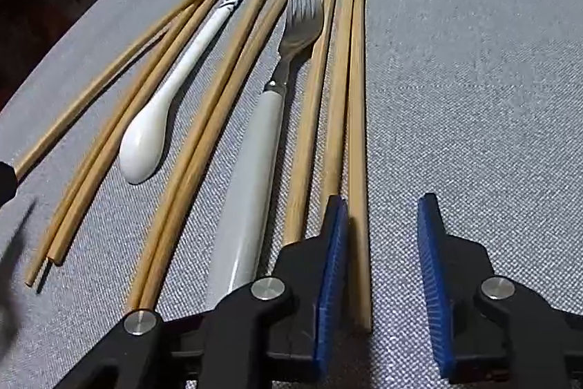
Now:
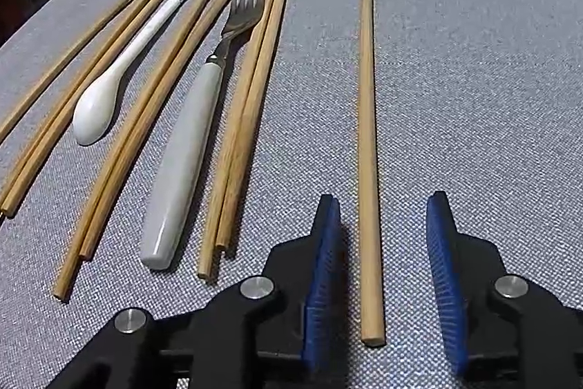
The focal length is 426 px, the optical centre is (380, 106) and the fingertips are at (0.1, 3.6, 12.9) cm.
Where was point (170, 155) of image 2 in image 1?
[232, 201]
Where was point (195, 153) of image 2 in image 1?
[261, 203]
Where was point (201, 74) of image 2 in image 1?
[260, 102]
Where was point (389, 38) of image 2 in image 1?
[466, 55]
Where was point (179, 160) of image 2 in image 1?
[242, 207]
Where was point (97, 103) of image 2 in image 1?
[145, 138]
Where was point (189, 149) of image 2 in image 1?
[252, 198]
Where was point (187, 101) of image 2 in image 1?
[246, 134]
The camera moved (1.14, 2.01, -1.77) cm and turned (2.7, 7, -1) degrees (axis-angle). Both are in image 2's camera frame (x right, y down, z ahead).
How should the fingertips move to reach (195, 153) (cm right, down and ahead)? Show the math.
Same point in image 1: (261, 203)
Lens distortion: noticeable, but triangulation still works here
Without the rotation = (261, 203) rotated by (-2.7, -7, 1) degrees = (199, 226)
Shift in y = 226 - 153 = 73 px
Pixels from centre = 226 - 106 = 120 px
Depth = (focal length * move down - pixels from centre * move ahead) / shift = (426 * 2.01 - 120 * (-1.77)) / 73 = (856.26 - (-212.4)) / 73 = 1068.66 / 73 = 14.6 cm
Right of the camera ~ -6.9 cm
Down from the camera ~ 1.8 cm
From the fingertips = (right, down, depth) - fingertips = (-6.9, 1.8, 14.6) - (0.1, 3.6, 12.9) = (-7.0, -1.8, 1.7) cm
Between the fingers? no
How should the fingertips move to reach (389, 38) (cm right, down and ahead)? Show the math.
Same point in image 1: (466, 55)
Lens distortion: small
Without the rotation = (466, 55) rotated by (-2.7, -7, 1) degrees = (413, 77)
Shift in y = 77 - 38 = 39 px
Pixels from centre = 77 - 106 = -29 px
Depth = (focal length * move down - pixels from centre * move ahead) / shift = (426 * 2.01 - (-29) * (-1.77)) / 39 = (856.26 - 51.33) / 39 = 804.93 / 39 = 20.6 cm
Right of the camera = (x - centre x) * depth / focal length = (389 - 380) * 20.6 / 426 = 0.4 cm
Down from the camera = (y - centre y) * depth / focal length = (38 - 106) * 20.6 / 426 = -3.3 cm
From the fingertips = (right, down, depth) - fingertips = (0.4, -3.3, 20.6) - (0.1, 3.6, 12.9) = (0.3, -6.9, 7.7) cm
Between the fingers? no
